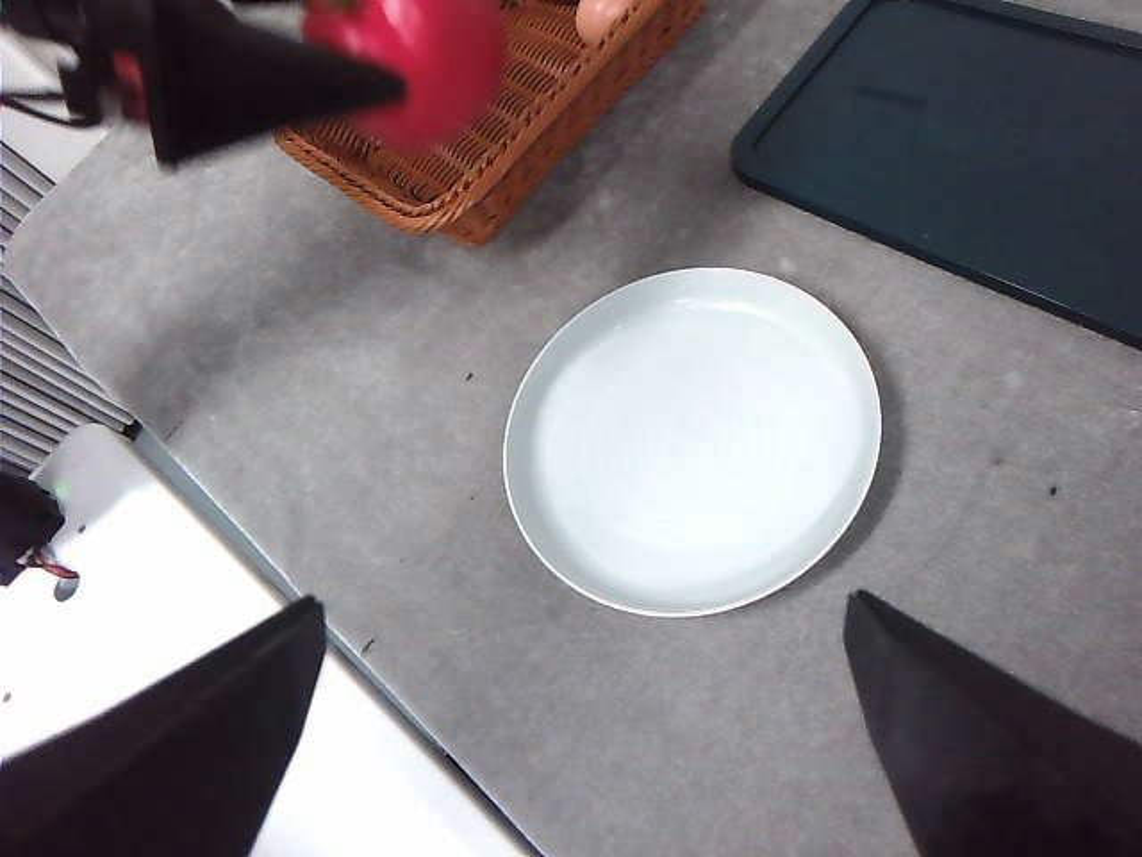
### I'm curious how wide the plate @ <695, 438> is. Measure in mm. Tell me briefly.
The plate @ <695, 438>: about 185 millimetres.

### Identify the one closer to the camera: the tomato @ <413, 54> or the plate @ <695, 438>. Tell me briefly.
The tomato, by the look of it.

